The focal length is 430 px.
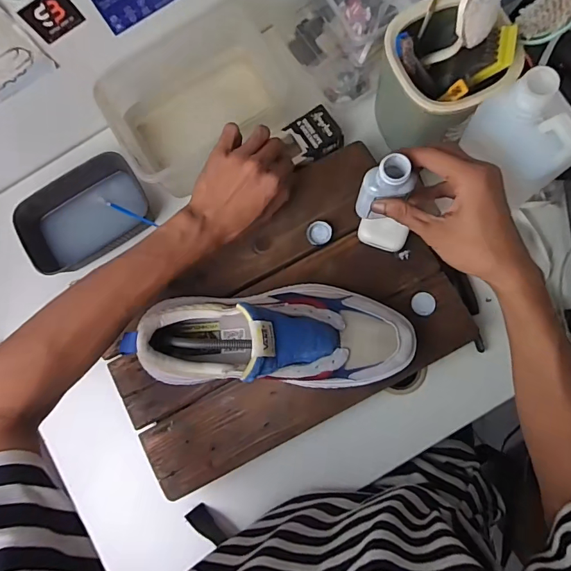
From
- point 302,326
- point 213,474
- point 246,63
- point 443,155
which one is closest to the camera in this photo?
point 443,155

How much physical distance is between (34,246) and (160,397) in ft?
0.850

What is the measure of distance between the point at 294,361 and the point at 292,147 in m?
0.306

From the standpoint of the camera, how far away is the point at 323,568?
1.162 feet

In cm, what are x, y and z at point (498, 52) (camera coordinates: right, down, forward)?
(19.8, -21.7, 39.6)

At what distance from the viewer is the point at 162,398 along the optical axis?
0.527m

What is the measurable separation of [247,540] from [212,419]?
0.137 metres

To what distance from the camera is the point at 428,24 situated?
0.450 metres

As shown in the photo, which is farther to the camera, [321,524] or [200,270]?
[200,270]

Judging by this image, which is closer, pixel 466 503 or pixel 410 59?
pixel 410 59

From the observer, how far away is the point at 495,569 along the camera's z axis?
1.404 ft

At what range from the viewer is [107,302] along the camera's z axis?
1.272 feet

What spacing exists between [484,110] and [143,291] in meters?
0.365

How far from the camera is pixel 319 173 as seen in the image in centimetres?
52.4

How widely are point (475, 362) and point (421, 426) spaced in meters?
0.105

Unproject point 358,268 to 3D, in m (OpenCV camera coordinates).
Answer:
(0.088, -0.020, 0.511)

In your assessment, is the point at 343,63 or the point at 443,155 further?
the point at 343,63

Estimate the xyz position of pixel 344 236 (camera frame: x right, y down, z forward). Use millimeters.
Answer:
(72, -60, 517)

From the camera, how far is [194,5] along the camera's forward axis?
509 mm

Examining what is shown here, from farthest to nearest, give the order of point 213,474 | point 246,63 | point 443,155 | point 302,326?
point 246,63
point 213,474
point 302,326
point 443,155

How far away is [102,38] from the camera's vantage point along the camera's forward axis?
19.22 inches

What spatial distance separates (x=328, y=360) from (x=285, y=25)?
1.525 feet

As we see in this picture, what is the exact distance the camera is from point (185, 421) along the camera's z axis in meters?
0.507
